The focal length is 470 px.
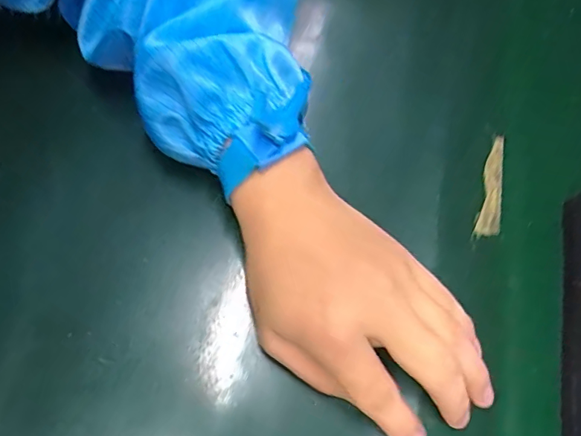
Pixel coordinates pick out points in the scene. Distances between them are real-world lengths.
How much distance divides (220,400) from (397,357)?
0.09m

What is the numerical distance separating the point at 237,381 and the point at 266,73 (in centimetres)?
15.7

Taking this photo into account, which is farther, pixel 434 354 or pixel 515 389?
pixel 515 389

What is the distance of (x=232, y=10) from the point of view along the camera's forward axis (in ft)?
0.75

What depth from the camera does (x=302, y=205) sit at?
0.752ft

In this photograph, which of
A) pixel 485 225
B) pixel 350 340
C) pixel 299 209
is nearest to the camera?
pixel 350 340

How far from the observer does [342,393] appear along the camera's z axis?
215 millimetres

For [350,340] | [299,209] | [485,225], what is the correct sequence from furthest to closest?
1. [485,225]
2. [299,209]
3. [350,340]

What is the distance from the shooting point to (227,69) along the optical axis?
0.23m

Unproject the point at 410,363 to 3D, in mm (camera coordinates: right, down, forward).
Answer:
(52, 64, 205)

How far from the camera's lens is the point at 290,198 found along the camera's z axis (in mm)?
229

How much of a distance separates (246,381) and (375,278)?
8.8 cm

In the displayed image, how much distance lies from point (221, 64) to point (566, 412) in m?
0.24

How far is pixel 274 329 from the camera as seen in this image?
214mm

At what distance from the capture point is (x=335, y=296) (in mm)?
200

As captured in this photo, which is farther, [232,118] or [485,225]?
[485,225]

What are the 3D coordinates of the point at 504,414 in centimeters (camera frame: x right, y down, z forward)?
(11.0, 10.1, 24.0)

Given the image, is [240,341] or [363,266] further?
[240,341]

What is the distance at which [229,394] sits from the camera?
0.775ft

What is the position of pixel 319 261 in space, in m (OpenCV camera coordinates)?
(0.013, 0.019, 0.208)

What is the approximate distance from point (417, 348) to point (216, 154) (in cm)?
13.3

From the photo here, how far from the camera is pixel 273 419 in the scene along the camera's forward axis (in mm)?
232
